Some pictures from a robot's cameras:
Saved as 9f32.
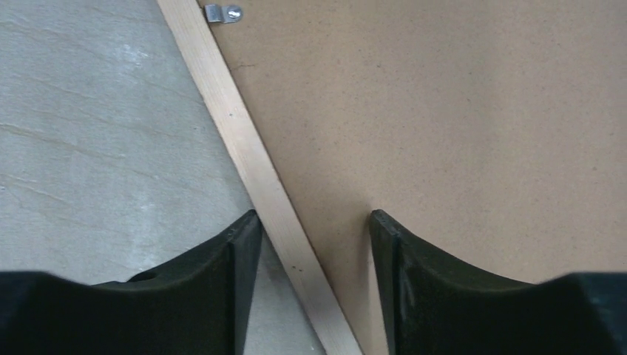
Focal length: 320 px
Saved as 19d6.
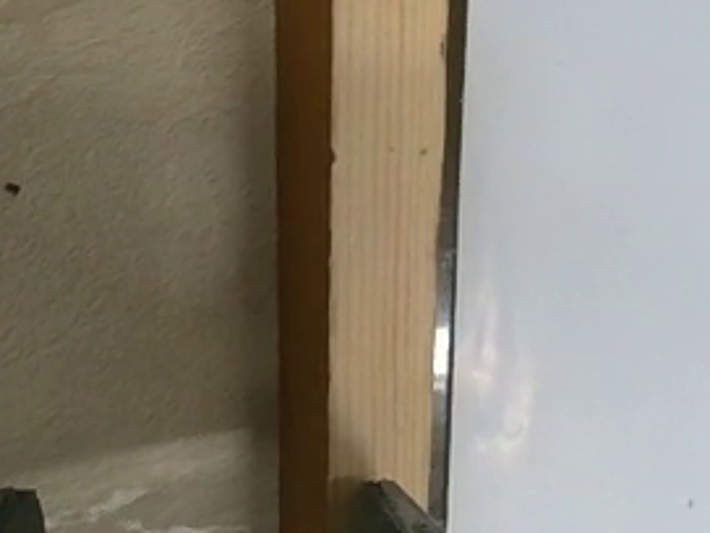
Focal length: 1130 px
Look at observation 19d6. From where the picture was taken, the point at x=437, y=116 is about 13.6 cm away.
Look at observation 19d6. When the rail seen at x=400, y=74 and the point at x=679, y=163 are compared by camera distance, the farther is the point at x=679, y=163.
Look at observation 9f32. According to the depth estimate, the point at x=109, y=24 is 14.4 cm from the camera.
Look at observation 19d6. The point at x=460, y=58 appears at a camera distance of 15.6 cm.
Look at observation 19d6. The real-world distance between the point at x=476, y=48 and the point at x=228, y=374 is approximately 5.7 cm.
